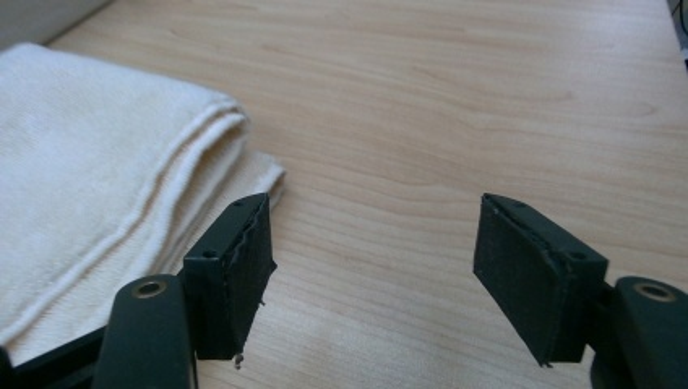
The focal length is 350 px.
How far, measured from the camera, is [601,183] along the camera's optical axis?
0.537ft

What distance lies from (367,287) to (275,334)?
40mm

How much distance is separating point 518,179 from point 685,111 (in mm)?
107

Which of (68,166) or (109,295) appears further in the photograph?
(68,166)

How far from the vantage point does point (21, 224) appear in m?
0.12

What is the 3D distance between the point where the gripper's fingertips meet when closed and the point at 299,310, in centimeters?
5.3

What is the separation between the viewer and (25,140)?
0.15 metres

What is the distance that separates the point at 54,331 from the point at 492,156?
0.19 meters

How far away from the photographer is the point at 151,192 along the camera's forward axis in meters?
0.13

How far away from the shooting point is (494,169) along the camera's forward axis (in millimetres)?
174

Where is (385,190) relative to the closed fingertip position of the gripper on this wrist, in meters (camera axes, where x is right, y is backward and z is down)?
(0.012, -0.059, -0.011)

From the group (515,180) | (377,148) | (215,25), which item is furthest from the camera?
(215,25)

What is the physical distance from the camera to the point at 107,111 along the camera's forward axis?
0.488ft

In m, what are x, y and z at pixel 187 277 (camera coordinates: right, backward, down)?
(-0.030, -0.067, 0.016)

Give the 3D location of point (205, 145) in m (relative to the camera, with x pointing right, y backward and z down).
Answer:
(-0.052, -0.134, -0.019)

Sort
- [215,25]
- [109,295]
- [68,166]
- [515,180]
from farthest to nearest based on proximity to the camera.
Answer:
[215,25] → [515,180] → [68,166] → [109,295]

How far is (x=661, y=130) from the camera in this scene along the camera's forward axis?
0.18m

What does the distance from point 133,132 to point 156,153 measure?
1.8cm

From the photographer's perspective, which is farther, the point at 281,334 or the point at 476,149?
the point at 476,149

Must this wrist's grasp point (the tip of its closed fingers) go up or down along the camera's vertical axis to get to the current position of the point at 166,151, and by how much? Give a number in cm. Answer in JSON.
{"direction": "up", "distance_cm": 2.5}

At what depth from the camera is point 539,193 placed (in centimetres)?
16.3

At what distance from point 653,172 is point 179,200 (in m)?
0.21

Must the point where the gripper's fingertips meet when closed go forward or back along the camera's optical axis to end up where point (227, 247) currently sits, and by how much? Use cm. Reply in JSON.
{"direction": "back", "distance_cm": 4.1}

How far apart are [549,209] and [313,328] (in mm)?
115

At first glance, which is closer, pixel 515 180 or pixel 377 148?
pixel 515 180

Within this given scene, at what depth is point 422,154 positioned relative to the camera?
0.601ft

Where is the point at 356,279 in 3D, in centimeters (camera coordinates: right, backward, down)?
(0.6, -14.5, 3.5)
